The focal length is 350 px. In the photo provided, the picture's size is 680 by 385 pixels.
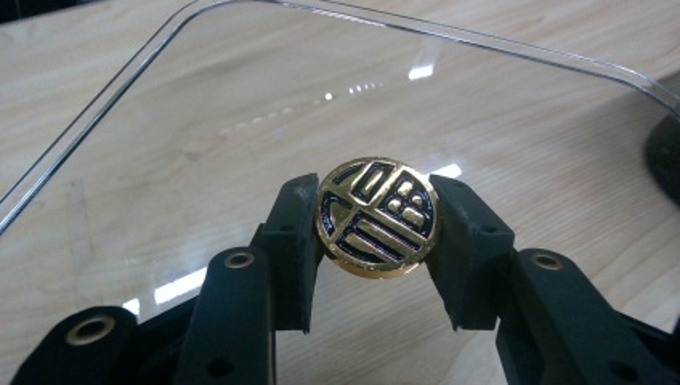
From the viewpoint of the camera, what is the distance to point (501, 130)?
0.663 ft

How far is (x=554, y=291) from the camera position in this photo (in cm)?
6.1

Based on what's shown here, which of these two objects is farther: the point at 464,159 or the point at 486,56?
the point at 486,56

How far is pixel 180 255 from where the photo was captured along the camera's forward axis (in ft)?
0.543

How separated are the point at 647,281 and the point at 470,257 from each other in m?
0.135

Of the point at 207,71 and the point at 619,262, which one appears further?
the point at 207,71

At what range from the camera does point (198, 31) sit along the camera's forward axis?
0.265 meters

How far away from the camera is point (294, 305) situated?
77 mm

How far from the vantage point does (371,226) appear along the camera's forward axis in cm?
8.9

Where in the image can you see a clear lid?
(199, 145)

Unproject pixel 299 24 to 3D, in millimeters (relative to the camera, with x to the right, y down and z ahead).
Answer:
(-31, -129, 265)

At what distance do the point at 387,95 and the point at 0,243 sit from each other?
22.2cm

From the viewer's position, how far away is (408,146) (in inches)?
7.76

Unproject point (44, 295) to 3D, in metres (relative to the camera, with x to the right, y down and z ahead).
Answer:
(-0.135, 0.047, 0.157)

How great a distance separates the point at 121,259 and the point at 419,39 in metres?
0.233

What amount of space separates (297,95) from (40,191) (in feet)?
0.503

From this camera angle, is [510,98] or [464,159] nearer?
[464,159]

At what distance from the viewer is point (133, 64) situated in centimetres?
24.5
